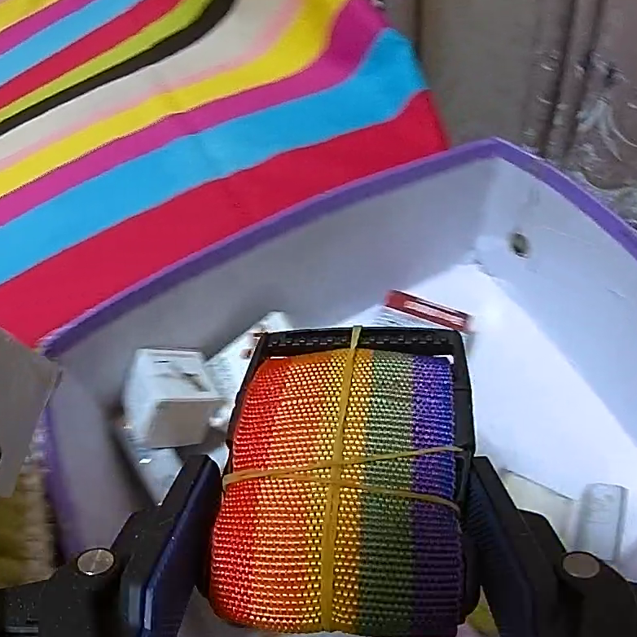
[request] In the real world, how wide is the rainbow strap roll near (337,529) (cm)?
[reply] 5.3 cm
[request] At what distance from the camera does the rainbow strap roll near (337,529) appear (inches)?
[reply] 3.9 in
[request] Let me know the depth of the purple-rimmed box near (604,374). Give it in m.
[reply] 0.292 m
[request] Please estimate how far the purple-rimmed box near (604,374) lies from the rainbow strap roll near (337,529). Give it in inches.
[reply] 10.2 in
